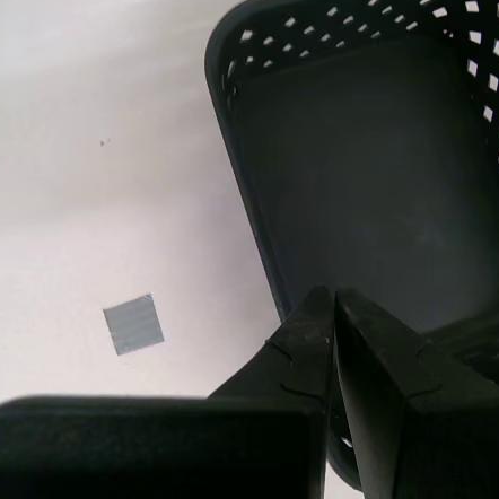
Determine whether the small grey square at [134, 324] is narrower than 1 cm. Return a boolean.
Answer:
false
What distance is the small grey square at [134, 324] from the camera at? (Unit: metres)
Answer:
I'd say 0.210 m.
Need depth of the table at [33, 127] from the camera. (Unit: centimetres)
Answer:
It's roughly 21.0 cm from the lens.
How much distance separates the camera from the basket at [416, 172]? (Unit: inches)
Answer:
Roughly 8.8 in.
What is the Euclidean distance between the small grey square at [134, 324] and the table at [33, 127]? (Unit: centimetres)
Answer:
10.6 cm
